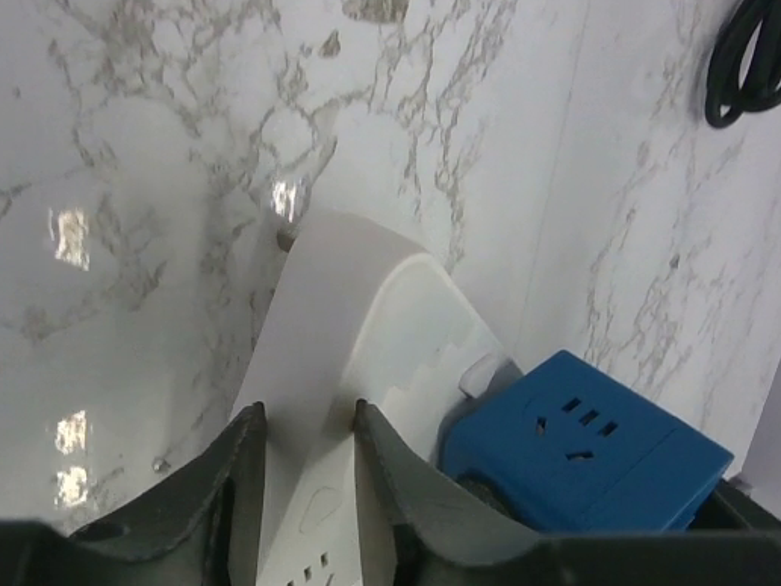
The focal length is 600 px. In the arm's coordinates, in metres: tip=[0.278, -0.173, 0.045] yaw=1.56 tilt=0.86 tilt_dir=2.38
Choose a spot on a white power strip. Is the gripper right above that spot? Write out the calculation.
White power strip: pixel (368, 321)
Where the gripper would land: (307, 420)
Gap right in the image ≈ 0.008 m
Gap up in the image ≈ 0.027 m
Image right, in the arm's axes = (cos(yaw), sin(yaw)) = (cos(1.56), sin(1.56)) = (0.011, 1.000)
Image up, in the arm's axes = (-sin(yaw), cos(yaw)) = (-1.000, 0.011)
Move = gap right × image right + gap up × image up = 0.008 × (0.011, 1.000) + 0.027 × (-1.000, 0.011) = (-0.027, 0.008) m
Goal = tip + move = (0.278, -0.173) + (-0.027, 0.008) = (0.251, -0.165) m
Distance to move = √((-0.027)² + 0.008²) = 0.028 m
Lined up (within 0.02 m)? 0.028 ≥ 0.02, so no
